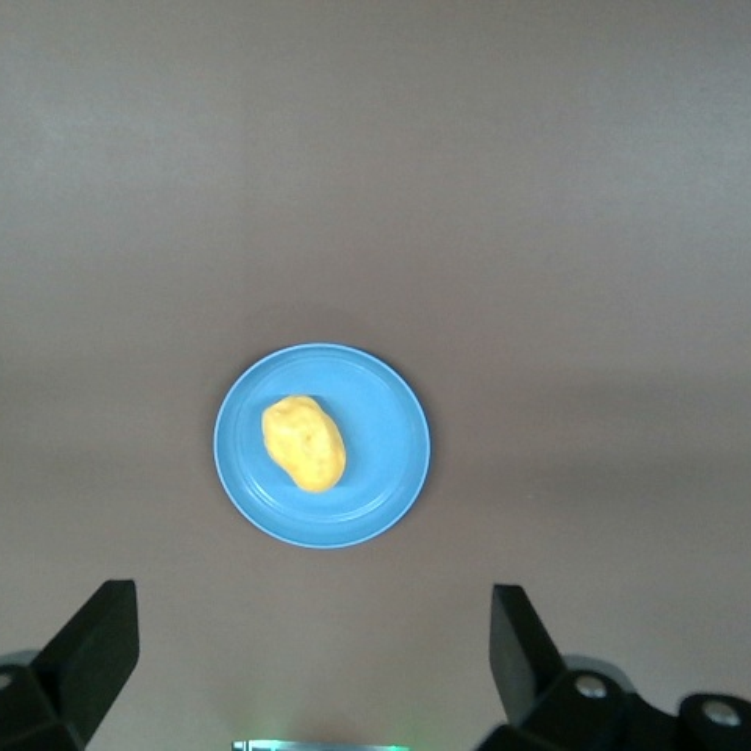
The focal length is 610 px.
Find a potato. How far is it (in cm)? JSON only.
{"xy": [304, 445], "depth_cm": 51.8}
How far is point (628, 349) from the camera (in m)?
0.552
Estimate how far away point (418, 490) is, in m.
0.564
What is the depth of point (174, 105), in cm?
51.4
